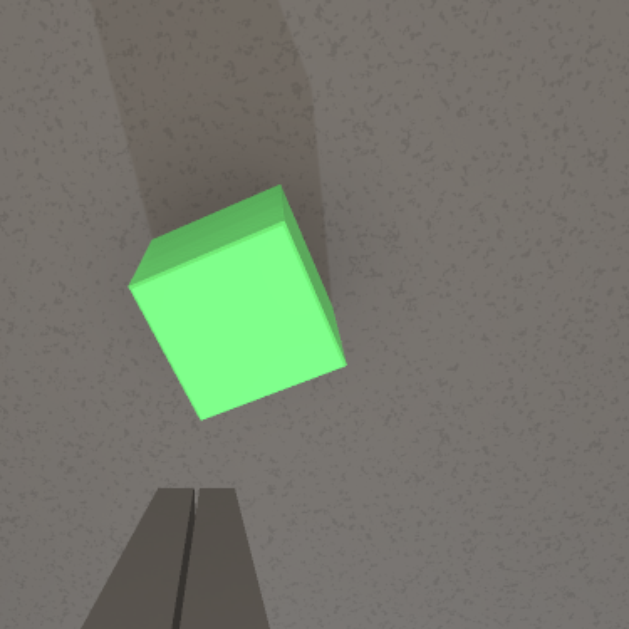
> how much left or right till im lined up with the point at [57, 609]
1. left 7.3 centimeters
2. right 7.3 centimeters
1
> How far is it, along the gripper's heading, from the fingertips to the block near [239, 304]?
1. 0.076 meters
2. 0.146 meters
1
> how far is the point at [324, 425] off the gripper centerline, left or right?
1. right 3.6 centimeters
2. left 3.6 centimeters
1
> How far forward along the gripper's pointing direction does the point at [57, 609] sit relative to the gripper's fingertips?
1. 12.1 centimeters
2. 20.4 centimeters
1
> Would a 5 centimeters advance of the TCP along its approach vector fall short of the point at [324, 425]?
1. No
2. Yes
2
